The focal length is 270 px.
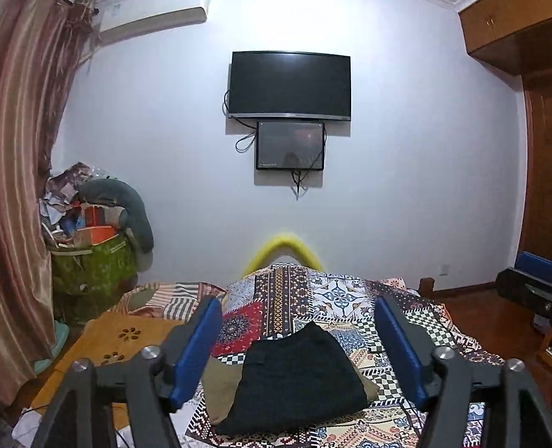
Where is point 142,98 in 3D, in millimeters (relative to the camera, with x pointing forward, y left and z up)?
(1464, 901, 835)

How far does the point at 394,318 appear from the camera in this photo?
9.2cm

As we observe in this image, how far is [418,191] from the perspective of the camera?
161.6 cm

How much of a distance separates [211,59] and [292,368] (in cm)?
170.9

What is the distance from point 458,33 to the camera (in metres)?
1.346

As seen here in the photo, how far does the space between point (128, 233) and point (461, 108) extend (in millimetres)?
2479

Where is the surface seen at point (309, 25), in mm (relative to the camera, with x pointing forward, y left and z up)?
(1380, -187, 1312)

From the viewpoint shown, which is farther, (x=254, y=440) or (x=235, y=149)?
(x=235, y=149)

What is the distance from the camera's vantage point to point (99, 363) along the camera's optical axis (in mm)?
537

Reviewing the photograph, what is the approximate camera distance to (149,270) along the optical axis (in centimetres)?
169.3

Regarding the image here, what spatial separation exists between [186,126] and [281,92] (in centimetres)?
61.6

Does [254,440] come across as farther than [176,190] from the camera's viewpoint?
No

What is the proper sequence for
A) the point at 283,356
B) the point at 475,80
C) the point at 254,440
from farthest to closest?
the point at 475,80, the point at 283,356, the point at 254,440

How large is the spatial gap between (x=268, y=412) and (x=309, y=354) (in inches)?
6.20

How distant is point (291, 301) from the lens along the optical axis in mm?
781

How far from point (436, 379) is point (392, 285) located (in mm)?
1090

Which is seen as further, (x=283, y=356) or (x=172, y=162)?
(x=172, y=162)

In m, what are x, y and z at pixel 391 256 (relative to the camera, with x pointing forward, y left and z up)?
(1.713, -0.798, -0.225)

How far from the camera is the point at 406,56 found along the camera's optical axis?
4.640ft

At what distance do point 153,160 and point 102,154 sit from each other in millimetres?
442

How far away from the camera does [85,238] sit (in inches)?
46.69

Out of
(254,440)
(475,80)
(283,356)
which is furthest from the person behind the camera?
(475,80)

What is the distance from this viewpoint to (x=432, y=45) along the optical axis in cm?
138.4
